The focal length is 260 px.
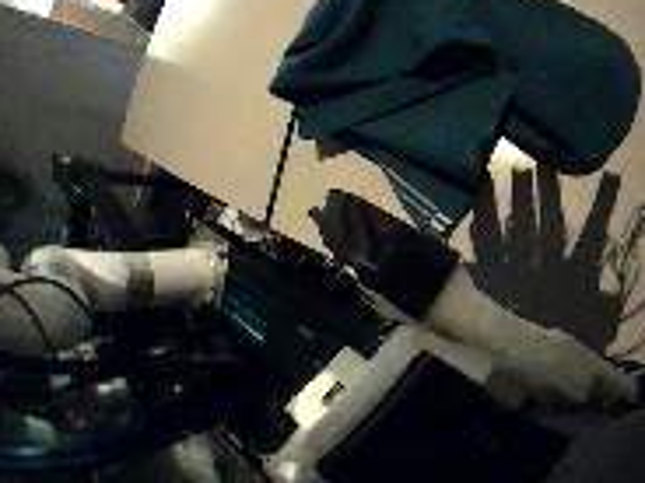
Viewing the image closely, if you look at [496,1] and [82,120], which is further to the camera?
[82,120]

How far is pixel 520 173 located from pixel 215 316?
21.25 inches

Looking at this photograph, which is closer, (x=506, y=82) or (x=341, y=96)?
(x=506, y=82)

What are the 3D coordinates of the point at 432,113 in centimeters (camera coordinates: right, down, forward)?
(9.2, -10.0, 18.8)

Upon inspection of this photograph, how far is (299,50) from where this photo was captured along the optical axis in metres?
0.228

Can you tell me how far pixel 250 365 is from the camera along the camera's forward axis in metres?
0.490

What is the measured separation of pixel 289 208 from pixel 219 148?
0.635 ft

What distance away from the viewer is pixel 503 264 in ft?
0.665

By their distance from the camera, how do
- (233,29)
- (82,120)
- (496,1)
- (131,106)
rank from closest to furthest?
(496,1)
(233,29)
(131,106)
(82,120)

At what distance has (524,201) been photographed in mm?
187

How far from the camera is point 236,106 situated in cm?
38.3

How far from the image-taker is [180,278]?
437 mm

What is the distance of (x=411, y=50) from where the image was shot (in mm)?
175

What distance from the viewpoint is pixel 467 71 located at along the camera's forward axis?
0.165 meters

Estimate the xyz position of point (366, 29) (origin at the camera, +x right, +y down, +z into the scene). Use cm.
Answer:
(4.3, -19.6, 19.4)

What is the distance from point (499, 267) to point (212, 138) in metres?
0.463

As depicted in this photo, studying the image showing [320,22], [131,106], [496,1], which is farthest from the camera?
[131,106]

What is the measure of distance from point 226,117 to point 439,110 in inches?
14.08

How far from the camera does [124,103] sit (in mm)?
1353

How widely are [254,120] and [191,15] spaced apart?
532 mm

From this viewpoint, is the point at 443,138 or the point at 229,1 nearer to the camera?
the point at 443,138

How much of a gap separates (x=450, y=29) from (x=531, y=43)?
75mm

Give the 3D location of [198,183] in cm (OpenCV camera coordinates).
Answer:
(-23.1, -9.9, 45.4)
